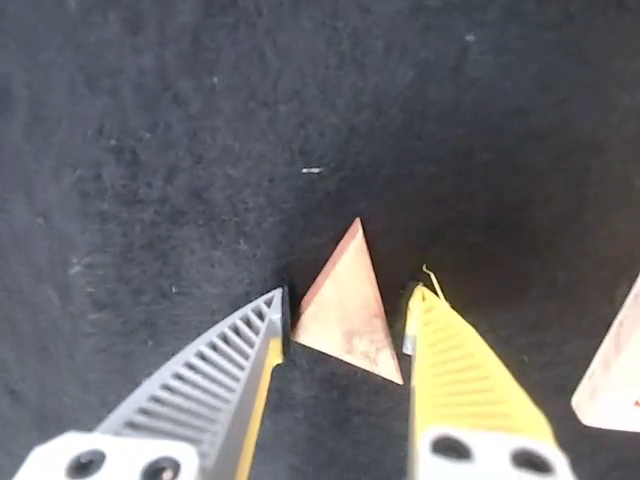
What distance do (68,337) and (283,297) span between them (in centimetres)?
6.1

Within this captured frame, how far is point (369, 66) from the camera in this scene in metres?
0.089

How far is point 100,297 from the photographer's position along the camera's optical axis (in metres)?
0.117

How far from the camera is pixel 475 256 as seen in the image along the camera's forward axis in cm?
11.0

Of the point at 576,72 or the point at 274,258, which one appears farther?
the point at 274,258

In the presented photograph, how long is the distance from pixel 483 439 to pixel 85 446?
0.063m

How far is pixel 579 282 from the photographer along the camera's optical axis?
0.375 ft

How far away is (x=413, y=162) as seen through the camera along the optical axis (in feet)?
0.325

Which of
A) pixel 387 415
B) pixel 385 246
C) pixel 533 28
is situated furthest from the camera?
pixel 387 415

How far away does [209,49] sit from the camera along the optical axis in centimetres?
8.8

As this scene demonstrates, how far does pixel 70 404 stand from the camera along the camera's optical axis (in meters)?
0.136

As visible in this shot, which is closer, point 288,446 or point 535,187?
point 535,187

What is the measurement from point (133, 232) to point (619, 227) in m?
0.114

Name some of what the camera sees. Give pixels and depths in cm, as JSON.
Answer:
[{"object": "tan triangle", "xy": [345, 331], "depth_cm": 11.2}]

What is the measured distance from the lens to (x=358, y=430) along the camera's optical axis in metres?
0.142

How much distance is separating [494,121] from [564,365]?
0.251ft

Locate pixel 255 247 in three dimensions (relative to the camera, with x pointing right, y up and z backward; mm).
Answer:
(-13, -3, -109)

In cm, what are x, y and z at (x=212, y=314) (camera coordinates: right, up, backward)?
(-2.5, -2.1, -11.9)
